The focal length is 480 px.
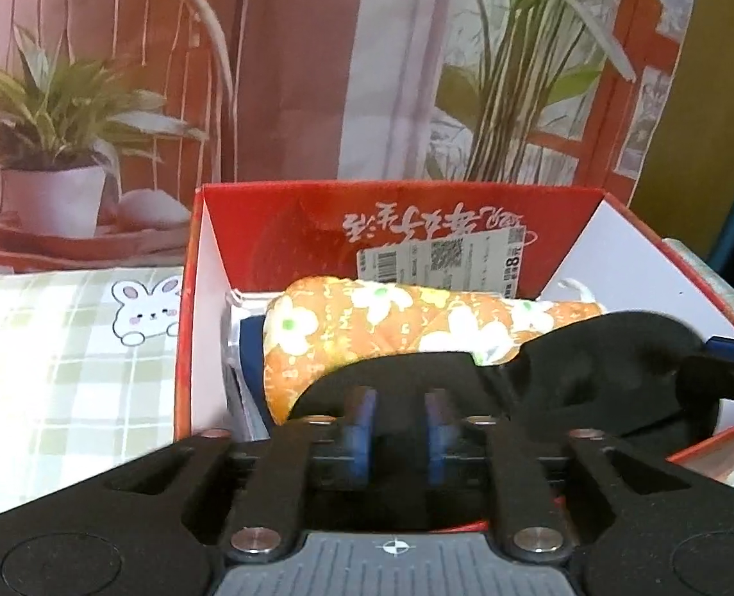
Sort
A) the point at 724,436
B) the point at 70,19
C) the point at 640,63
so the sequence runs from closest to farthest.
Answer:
the point at 724,436 < the point at 70,19 < the point at 640,63

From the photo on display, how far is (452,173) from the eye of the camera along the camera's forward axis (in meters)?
0.52

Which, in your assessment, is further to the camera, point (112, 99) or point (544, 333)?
point (112, 99)

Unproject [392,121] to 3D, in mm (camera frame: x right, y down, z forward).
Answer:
(26, -185, 477)

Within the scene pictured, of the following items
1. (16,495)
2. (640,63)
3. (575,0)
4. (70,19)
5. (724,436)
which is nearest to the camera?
(724,436)

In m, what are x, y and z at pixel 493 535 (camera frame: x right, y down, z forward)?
(0.018, 0.035, 0.062)

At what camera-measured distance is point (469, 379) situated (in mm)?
211

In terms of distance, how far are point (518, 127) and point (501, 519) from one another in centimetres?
50.3

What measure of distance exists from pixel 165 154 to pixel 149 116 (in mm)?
47

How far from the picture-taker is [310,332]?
0.707 ft

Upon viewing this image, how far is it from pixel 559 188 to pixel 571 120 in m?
0.21

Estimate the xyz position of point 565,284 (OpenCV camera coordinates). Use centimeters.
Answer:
(16.3, -1.1, 37.1)

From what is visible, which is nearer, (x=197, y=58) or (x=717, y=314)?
(x=717, y=314)

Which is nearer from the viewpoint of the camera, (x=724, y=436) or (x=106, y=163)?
(x=724, y=436)

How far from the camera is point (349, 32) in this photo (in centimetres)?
40.8

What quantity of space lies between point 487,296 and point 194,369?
16.5 centimetres

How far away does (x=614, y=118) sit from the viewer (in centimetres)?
49.2

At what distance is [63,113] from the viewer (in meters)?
0.41

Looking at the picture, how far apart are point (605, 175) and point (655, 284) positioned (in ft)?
1.01

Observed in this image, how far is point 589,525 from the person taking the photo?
0.226 feet

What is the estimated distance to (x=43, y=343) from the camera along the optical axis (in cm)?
32.3

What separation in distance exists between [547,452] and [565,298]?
1.012ft

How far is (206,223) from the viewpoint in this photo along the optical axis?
0.27 m
